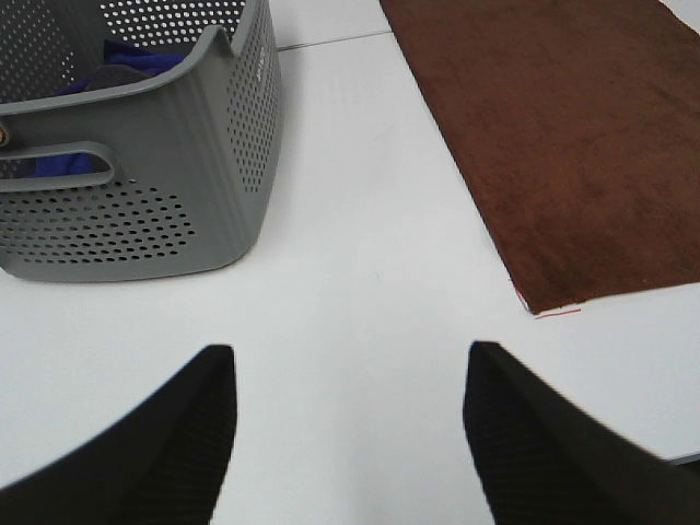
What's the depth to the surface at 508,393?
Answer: 3.7 inches
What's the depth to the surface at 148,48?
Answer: 26.0 inches
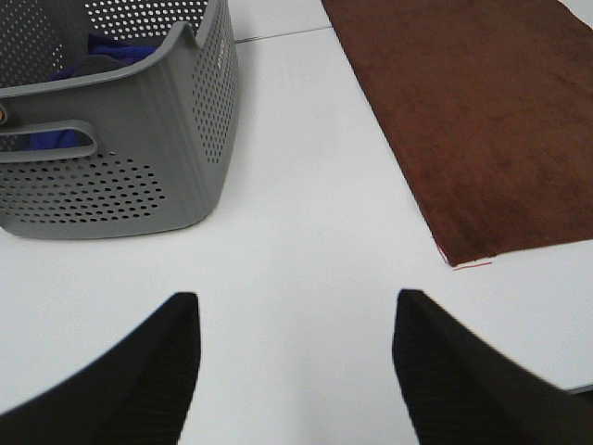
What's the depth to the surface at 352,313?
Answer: 15.6 inches
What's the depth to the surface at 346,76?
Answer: 24.6 inches
